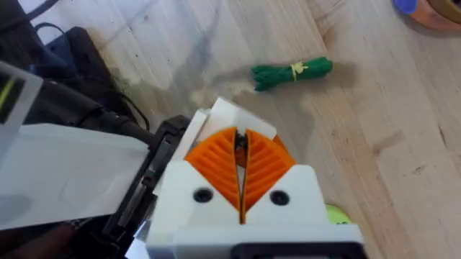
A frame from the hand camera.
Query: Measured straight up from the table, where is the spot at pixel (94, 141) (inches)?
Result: 9.3
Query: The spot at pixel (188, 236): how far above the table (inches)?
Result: 12.1
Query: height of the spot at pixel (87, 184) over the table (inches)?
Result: 9.4
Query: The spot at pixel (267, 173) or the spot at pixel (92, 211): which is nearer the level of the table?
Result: spot at pixel (92, 211)
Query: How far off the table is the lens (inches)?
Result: 14.7
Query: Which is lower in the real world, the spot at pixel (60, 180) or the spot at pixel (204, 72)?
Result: spot at pixel (204, 72)
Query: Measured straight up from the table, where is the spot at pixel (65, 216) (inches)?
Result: 9.7
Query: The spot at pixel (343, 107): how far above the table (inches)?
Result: 0.0
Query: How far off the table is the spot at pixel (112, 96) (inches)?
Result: 0.8
